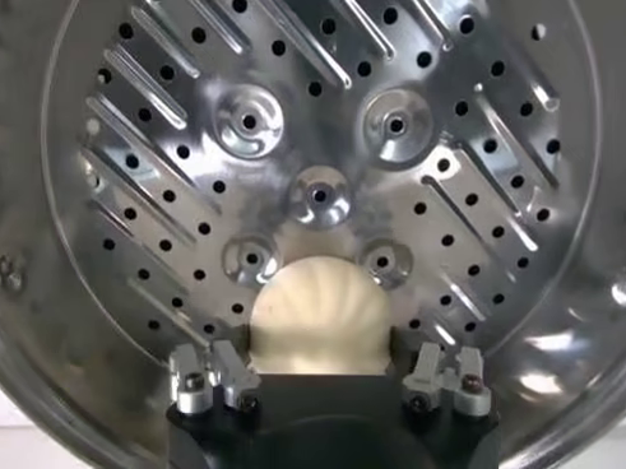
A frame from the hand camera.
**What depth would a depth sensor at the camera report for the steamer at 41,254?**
About 19.7 centimeters

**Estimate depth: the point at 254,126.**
About 20.5 centimeters

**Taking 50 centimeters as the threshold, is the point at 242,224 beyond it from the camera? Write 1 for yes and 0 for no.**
0

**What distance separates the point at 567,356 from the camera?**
About 20.6 centimeters

